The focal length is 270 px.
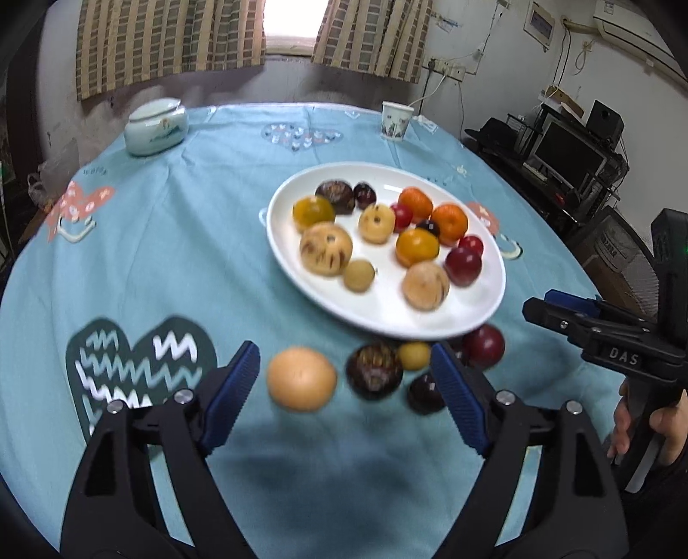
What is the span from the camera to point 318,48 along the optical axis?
0.721 metres

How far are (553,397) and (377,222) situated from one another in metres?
0.261

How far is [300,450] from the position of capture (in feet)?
0.453

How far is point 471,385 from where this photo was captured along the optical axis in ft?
0.261

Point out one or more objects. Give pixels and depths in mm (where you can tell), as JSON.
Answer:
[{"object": "paper cup", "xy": [397, 121], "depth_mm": 496}, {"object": "dark plum", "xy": [426, 394], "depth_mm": 158}, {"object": "red plum", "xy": [484, 346], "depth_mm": 180}, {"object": "white plate", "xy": [387, 318]}, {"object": "tan fruit", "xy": [301, 379], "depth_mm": 148}, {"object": "lidded pale ceramic jar", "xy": [157, 127], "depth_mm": 320}]

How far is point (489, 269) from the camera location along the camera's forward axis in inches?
10.26

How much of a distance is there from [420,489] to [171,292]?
248 millimetres

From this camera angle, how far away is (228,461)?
0.122m

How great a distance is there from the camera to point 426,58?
890 millimetres

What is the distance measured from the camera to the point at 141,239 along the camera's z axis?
223mm

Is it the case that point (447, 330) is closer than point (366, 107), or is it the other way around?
point (447, 330)

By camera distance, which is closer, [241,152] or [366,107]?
[241,152]

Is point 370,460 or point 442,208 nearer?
point 370,460

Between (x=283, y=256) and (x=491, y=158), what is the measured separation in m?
1.311

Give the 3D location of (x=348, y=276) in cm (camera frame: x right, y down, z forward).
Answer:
(0.4, 0.3, 21.3)

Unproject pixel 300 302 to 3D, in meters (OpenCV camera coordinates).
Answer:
(-0.036, 0.024, 0.214)

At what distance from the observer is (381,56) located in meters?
0.742

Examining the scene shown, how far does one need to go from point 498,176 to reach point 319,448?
2.000 feet
